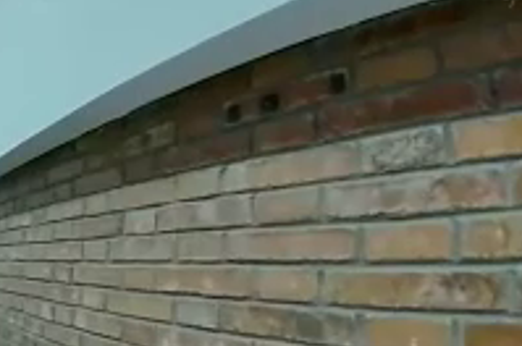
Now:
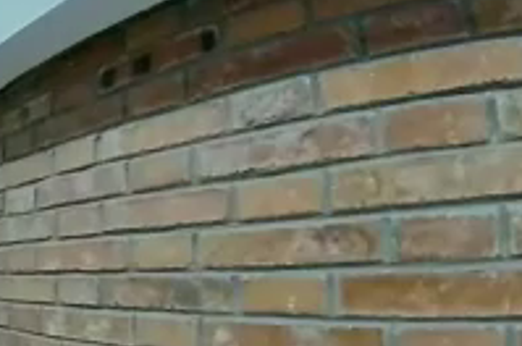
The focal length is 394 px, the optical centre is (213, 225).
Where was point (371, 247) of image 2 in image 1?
[496, 297]
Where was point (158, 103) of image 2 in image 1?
[286, 141]
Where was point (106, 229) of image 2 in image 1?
[229, 257]
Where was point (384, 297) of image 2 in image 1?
[505, 345]
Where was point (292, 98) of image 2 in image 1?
[424, 146]
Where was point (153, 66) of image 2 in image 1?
[281, 105]
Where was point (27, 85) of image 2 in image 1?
[149, 113]
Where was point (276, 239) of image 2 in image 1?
[404, 282]
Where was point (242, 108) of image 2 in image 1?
[373, 153]
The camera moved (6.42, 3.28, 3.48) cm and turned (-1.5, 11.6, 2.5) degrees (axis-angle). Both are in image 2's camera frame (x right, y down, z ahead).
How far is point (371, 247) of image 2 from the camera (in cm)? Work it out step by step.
Match in image 1: (496, 297)
Lens distortion: too large to triangulate
Depth: about 40.2 cm
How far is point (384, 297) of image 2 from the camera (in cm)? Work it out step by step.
Match in image 1: (505, 345)
Lens distortion: too large to triangulate
Depth: about 39.4 cm
